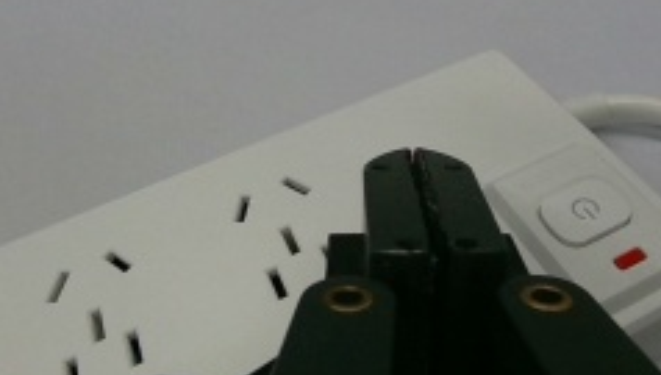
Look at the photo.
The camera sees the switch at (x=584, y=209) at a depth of 12.4 centimeters.
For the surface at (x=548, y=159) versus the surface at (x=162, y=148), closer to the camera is the surface at (x=548, y=159).
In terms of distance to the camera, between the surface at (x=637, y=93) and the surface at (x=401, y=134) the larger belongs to the surface at (x=637, y=93).
